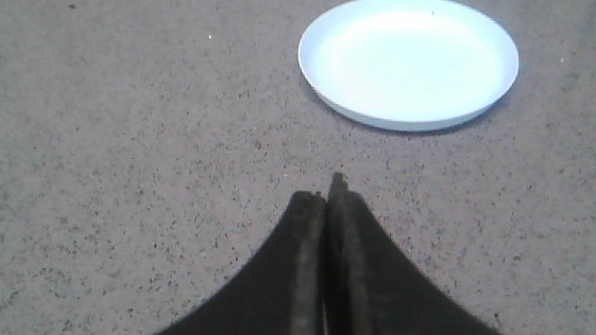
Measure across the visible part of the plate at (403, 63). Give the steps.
True size ≈ 17.9 cm
Edge pixels: (300, 63), (517, 63)
Size in pixels = 517 - 300 = 217 px
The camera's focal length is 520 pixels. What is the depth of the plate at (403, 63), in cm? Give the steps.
Distance from the camera = focal length * true size / size in pixels = 520 * 17.9 / 217 = 42.9 cm
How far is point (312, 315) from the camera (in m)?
0.071
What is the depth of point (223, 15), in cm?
53.7
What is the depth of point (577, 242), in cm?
31.9
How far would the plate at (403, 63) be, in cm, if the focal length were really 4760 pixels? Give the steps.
Distance from the camera = focal length * true size / size in pixels = 4760 * 17.9 / 217 = 392.6 cm
